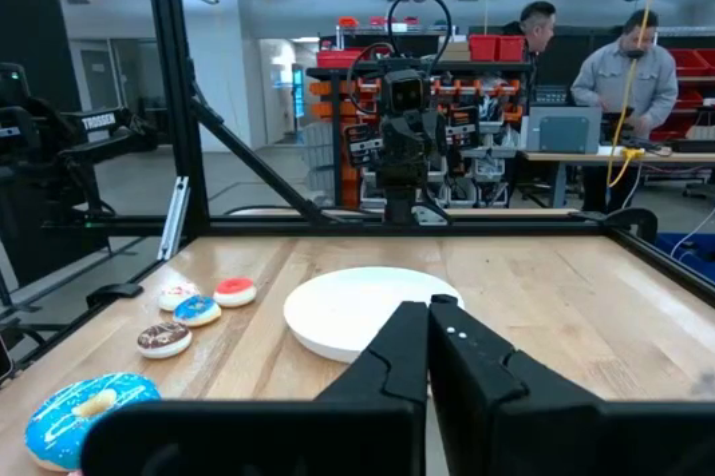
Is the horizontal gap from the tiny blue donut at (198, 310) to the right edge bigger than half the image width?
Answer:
Yes
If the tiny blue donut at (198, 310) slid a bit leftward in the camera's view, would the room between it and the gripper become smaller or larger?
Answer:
Larger
